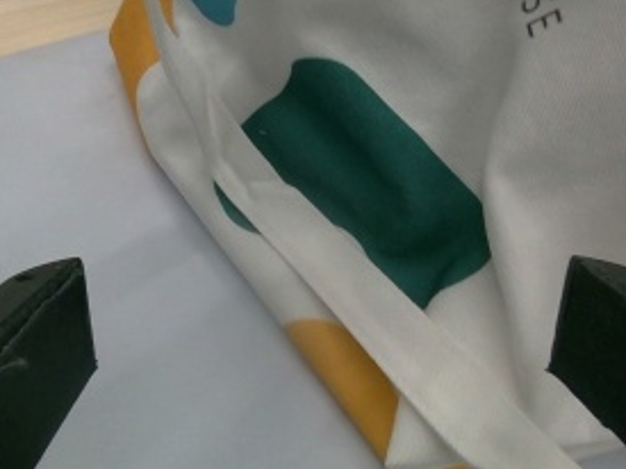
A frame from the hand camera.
The white strap near 383,322 further away than point 171,126?
Answer: No.
Say the depth of point 356,465. No need to be exact.
Answer: 18 centimetres.
what depth is point 381,315 at
No need to be exact.
Answer: 17 centimetres.
Compare the depth of point 30,388 and point 431,42. Which is farther?
Answer: Point 431,42.
